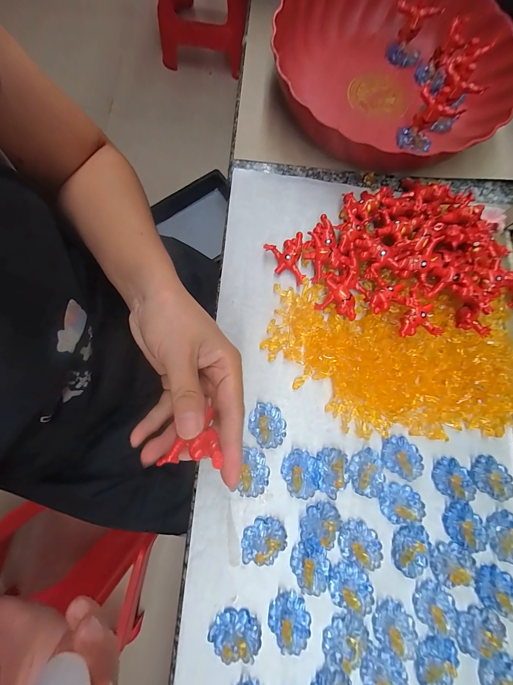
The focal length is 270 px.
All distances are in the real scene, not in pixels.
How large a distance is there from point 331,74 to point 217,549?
0.492m

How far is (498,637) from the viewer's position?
215 mm

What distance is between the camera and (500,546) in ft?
0.742

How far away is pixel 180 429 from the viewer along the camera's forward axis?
154mm

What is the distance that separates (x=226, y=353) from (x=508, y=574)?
11.39 inches

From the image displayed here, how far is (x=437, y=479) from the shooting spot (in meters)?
0.235

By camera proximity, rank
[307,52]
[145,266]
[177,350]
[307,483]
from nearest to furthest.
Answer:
[177,350], [145,266], [307,483], [307,52]

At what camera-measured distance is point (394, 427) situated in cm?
24.3

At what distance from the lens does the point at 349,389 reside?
241 mm

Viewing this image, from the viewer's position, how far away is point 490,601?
0.221 m

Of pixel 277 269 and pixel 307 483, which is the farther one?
pixel 277 269

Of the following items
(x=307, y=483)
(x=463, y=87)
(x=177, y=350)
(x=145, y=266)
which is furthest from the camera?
(x=463, y=87)

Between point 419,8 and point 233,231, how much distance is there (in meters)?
0.288

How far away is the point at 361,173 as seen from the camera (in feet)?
0.917

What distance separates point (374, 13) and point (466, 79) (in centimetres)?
14.4

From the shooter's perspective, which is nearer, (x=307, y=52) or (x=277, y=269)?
(x=277, y=269)

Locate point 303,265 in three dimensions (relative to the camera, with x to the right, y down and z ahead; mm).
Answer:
(47, -77, 266)

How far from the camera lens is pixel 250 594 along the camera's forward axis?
21.7 centimetres

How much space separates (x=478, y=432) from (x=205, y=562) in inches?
10.09

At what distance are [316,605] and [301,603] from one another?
0.46 inches

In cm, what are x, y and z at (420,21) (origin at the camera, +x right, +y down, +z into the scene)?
(16.8, -32.9, 26.8)

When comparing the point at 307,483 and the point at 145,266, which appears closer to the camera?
the point at 145,266

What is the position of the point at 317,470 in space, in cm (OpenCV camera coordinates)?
(5.1, 10.7, 23.1)
